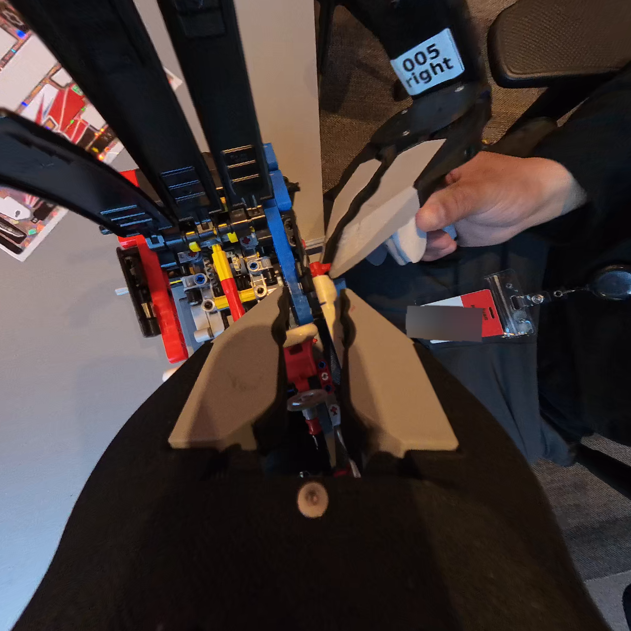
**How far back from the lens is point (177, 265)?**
~14.3 centimeters

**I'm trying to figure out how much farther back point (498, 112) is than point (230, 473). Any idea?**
~90.9 centimeters

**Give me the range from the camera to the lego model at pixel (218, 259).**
~14.2 centimeters

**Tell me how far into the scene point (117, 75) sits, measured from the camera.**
~7.9 centimeters

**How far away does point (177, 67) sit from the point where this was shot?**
~18.8 centimeters

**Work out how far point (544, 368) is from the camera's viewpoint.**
~29.0 centimeters

